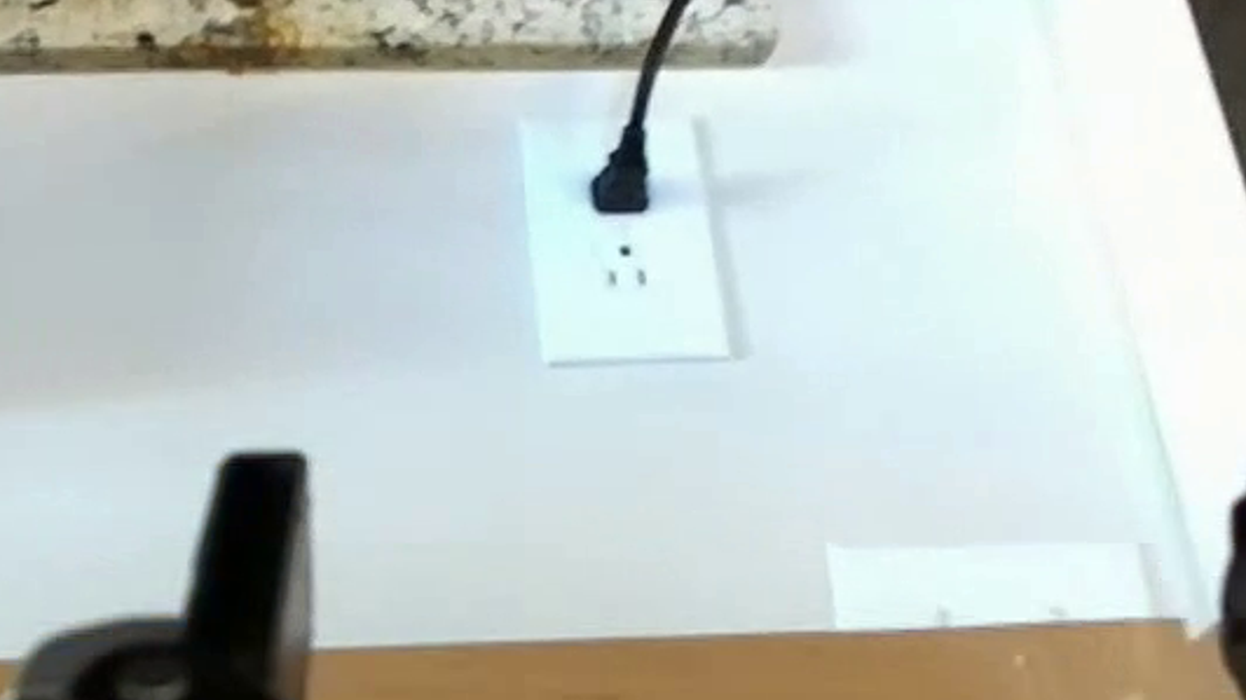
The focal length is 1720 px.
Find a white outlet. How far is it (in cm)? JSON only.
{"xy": [628, 307], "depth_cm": 72.6}
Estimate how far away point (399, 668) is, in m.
0.323
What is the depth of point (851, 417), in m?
0.708
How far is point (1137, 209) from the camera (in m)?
0.765
